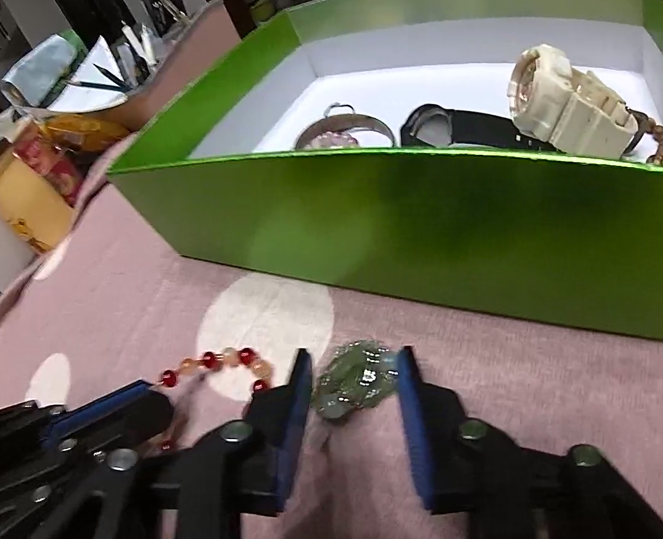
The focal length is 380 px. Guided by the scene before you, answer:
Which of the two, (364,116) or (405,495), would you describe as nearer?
(405,495)

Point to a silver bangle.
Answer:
[345,134]

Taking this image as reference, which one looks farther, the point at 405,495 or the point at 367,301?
the point at 367,301

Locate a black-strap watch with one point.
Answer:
[457,124]

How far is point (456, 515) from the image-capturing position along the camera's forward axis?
0.095 meters

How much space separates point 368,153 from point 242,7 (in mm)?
2953

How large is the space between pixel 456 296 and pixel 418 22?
8.38 inches

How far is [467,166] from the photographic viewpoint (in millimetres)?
79

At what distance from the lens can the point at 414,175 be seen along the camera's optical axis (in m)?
0.089

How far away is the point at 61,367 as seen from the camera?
21.8 centimetres

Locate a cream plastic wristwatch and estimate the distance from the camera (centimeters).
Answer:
(565, 103), 11.5 centimeters

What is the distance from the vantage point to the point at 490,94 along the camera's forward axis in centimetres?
20.9

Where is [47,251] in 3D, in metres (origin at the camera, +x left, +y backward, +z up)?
(0.325, -0.343, 0.019)

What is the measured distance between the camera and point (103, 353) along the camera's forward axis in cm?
20.6

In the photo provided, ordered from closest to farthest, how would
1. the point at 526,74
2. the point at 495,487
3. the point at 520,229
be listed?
the point at 495,487, the point at 520,229, the point at 526,74

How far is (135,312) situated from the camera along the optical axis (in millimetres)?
216

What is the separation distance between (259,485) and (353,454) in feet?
0.198

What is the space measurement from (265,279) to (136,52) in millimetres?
391

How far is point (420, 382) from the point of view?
0.327 feet

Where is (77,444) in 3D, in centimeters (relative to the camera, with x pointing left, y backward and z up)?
(9.2, -10.4, -6.3)
